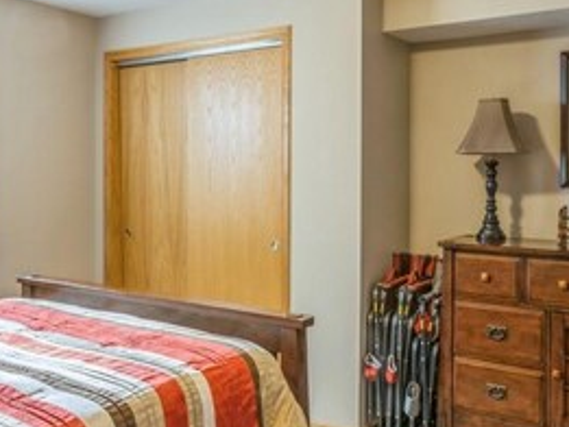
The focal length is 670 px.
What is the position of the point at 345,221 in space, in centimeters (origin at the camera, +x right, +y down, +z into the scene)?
(31, 4, 344)

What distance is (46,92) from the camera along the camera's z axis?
4.07 meters

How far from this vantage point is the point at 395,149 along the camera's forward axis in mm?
3719

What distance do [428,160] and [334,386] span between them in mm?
1360

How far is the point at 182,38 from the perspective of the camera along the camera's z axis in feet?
13.1

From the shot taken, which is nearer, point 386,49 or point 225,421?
point 225,421

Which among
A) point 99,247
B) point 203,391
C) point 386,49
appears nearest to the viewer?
point 203,391

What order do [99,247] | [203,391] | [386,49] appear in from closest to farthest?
[203,391] < [386,49] < [99,247]

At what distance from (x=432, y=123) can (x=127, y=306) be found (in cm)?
208

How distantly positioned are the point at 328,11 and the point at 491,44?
913 mm

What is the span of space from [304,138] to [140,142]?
1.26 metres

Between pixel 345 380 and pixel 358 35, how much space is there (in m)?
1.75

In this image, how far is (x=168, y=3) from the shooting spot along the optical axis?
13.2 feet

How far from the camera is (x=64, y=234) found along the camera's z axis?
4196 mm

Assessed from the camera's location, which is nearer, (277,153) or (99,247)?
(277,153)

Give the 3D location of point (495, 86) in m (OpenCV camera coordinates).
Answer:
(1.13, -0.68, 3.64)

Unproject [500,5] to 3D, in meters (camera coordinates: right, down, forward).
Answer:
(1.02, -0.99, 3.23)

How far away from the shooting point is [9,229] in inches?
152

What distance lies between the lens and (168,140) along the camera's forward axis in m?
4.15

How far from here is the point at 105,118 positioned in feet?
14.2

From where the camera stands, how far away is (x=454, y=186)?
3.74m

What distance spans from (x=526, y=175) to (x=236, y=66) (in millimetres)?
1702
